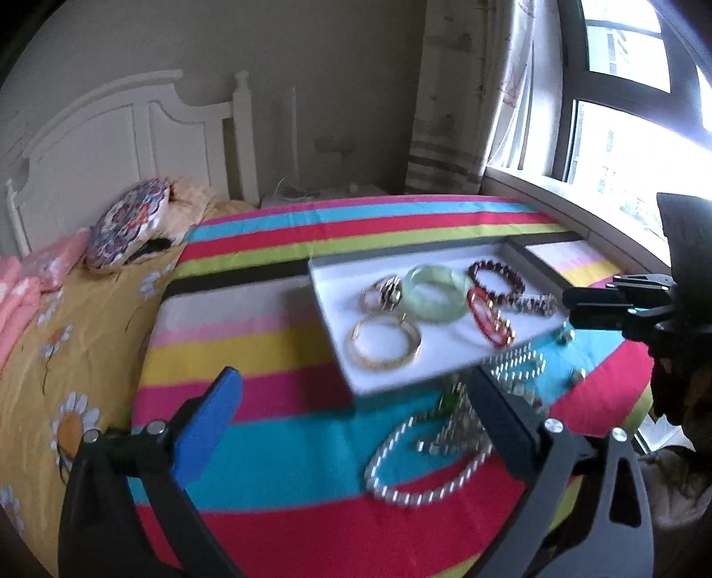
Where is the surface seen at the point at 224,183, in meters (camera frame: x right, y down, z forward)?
(-0.538, -0.454, 0.984)

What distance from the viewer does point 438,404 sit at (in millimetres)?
185

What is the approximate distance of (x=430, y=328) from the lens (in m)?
0.25

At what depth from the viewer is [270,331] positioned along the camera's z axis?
9.71 inches

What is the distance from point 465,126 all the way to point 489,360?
0.90 m

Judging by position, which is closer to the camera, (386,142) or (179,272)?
(179,272)

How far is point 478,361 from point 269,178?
1107 mm

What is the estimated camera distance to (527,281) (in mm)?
314

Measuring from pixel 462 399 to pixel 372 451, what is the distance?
2.86 inches

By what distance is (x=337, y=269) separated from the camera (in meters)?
0.30

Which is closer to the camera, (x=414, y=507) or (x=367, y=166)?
(x=414, y=507)

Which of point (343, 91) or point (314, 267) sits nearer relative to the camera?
point (314, 267)

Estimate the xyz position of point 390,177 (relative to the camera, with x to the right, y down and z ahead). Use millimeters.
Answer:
(169, -546, 1216)

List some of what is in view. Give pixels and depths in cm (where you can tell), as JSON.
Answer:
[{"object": "white-lined tray", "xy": [337, 284], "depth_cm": 30.0}, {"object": "gold bangle", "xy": [386, 344]}, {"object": "pale green bangle", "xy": [438, 293]}, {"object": "window", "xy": [623, 111]}, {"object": "red cord bracelet", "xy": [489, 318]}, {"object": "pearl necklace", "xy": [423, 463]}]

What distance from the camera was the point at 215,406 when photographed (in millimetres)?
85

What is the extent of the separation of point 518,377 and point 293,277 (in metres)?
0.26

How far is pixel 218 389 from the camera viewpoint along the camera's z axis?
0.09m

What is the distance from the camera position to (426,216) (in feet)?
1.59
